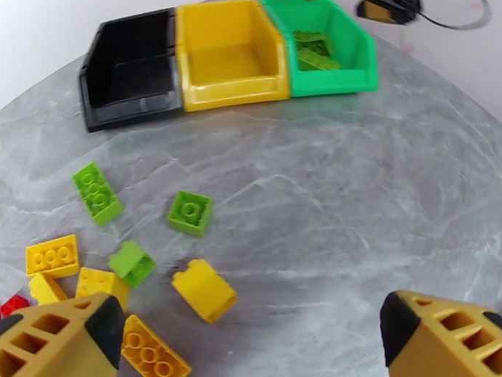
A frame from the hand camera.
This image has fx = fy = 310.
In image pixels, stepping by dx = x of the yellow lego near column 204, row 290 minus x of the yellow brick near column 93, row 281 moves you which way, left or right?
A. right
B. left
A. right
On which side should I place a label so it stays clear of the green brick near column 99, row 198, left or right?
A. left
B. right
B. right
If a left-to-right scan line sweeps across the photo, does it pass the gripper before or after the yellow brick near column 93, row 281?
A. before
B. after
B. after
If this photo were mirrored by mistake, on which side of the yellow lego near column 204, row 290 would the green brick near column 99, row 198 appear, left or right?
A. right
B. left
A. right
